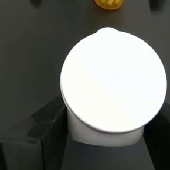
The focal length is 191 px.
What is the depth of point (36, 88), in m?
0.183
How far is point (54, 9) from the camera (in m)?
0.232
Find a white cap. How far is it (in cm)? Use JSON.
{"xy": [114, 86], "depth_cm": 7.3}
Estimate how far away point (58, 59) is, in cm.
20.1
